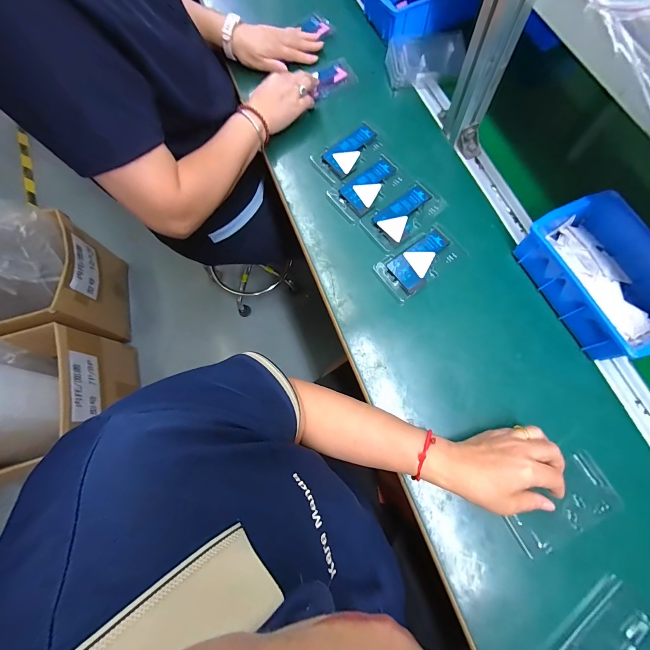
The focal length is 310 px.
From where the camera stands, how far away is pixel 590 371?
0.413 m

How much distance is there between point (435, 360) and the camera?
0.433 m

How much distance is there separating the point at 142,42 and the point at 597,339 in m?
0.664

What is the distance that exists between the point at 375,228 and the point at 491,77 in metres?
0.247

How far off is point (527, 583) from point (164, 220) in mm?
638

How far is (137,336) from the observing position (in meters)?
1.296

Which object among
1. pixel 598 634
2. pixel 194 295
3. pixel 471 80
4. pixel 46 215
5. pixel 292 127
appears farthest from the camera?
pixel 194 295

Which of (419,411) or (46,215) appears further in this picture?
(46,215)

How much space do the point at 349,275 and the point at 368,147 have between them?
0.233 meters

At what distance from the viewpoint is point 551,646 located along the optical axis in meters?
0.337

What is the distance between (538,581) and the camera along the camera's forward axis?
35.3 centimetres

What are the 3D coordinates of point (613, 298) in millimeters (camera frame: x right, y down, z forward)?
(390, -36, 422)

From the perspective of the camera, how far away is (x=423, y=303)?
17.81 inches

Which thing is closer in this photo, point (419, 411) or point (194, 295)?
point (419, 411)

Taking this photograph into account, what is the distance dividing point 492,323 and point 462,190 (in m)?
0.222

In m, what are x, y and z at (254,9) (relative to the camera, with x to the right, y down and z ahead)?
(-0.253, -1.137, 1.126)

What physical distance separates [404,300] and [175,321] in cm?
113.7

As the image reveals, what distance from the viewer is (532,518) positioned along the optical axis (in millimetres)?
371

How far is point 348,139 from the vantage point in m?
0.530

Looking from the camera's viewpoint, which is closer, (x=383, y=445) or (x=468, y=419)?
(x=383, y=445)

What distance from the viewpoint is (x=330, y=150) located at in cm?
52.9

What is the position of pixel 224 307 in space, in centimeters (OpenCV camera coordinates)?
(-41.7, -7.3, 129.6)

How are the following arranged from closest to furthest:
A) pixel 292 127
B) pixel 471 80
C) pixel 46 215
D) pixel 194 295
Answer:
pixel 471 80, pixel 292 127, pixel 46 215, pixel 194 295
